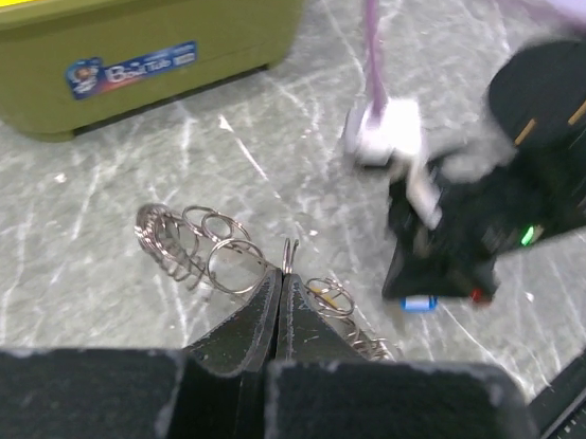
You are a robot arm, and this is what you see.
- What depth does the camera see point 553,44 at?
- 18.5 cm
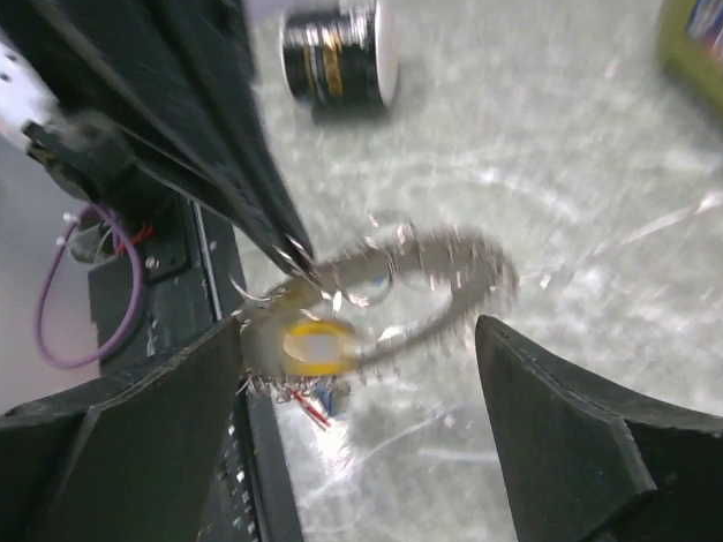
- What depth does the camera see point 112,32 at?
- 11.4 cm
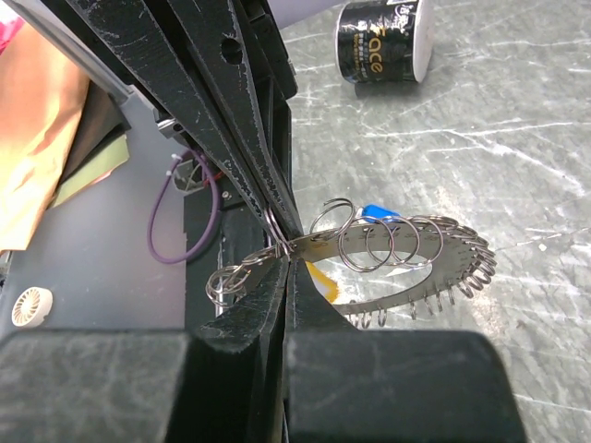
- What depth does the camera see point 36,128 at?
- 71.6 cm
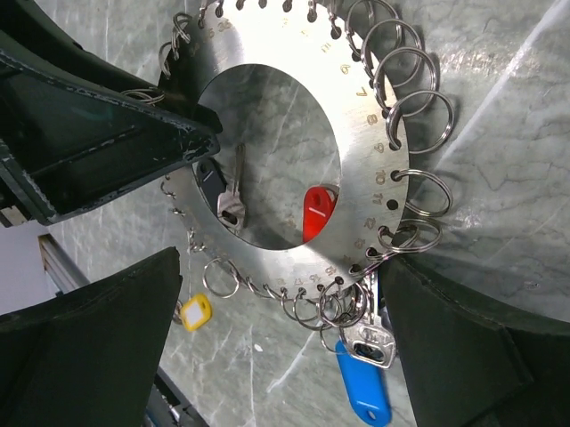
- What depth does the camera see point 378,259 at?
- 14.2 cm
